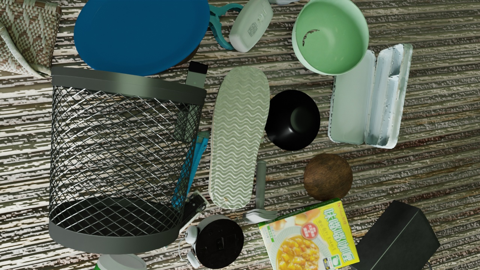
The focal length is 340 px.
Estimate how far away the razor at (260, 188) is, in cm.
65.4
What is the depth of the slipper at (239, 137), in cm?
64.3
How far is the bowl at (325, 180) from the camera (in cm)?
70.8
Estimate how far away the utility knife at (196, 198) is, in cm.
61.8
